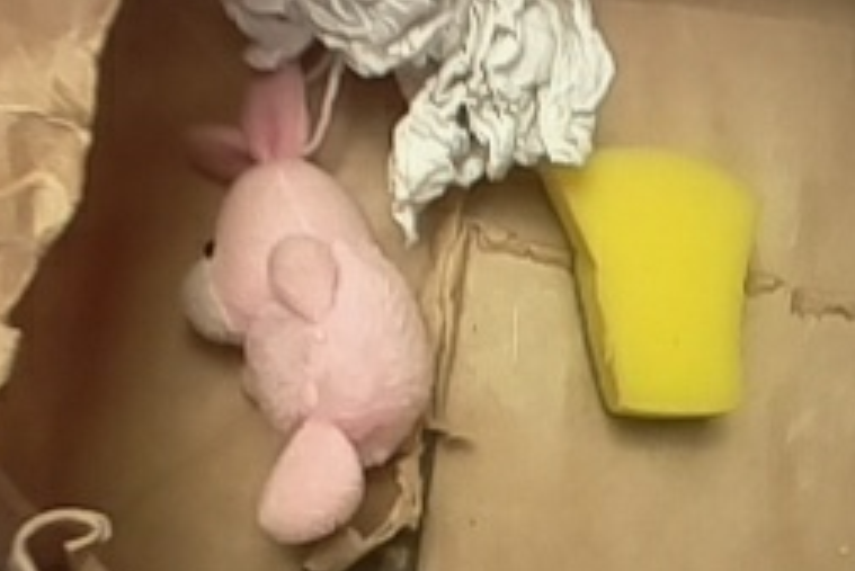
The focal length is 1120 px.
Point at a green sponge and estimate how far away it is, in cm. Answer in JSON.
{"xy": [657, 275], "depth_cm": 21.7}
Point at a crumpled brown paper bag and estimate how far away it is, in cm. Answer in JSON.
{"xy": [89, 5], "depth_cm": 15.6}
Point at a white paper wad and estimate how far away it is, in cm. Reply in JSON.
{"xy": [424, 5], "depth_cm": 19.8}
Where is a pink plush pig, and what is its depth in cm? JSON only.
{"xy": [315, 322], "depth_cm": 20.0}
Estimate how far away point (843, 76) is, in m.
0.24
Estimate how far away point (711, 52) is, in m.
0.25
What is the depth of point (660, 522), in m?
0.24
